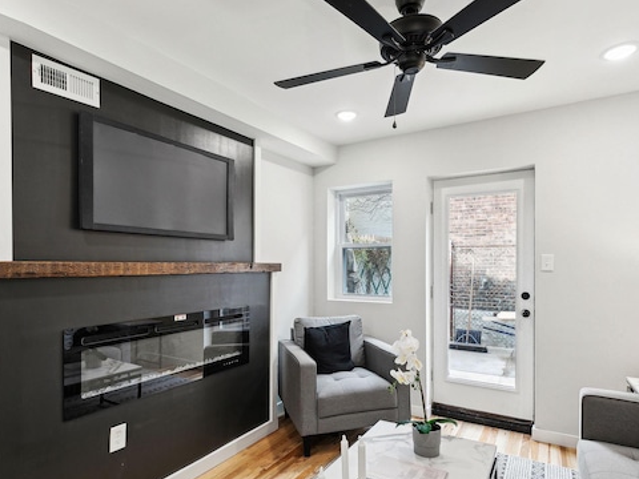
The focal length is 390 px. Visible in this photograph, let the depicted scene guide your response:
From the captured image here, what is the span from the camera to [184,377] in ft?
7.80

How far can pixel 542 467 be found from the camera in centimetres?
245

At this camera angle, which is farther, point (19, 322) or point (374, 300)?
point (374, 300)

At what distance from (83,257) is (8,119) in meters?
0.67

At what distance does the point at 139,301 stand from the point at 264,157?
170cm

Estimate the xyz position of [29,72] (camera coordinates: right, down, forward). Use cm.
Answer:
(-129, -74, 178)

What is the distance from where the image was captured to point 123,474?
2003mm

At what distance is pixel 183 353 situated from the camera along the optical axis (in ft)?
7.85

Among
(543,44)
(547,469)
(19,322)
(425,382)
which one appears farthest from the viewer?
(425,382)

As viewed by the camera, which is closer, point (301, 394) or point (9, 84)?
point (9, 84)

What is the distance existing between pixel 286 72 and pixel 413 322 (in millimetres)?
2233

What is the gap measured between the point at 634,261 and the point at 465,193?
1.27 metres

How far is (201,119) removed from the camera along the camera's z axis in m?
2.64

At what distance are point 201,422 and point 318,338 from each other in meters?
1.03

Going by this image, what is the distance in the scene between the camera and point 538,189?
293 centimetres

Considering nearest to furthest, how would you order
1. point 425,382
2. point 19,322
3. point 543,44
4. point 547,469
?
point 19,322, point 543,44, point 547,469, point 425,382

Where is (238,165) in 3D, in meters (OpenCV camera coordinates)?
(-0.60, -0.55, 2.94)

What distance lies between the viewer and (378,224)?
377 centimetres

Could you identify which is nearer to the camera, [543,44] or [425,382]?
[543,44]

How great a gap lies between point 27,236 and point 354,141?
9.00 ft

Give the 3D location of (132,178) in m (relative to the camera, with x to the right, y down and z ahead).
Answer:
(-1.03, -0.33, 2.16)

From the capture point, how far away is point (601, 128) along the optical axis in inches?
107

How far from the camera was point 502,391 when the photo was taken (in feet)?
10.2
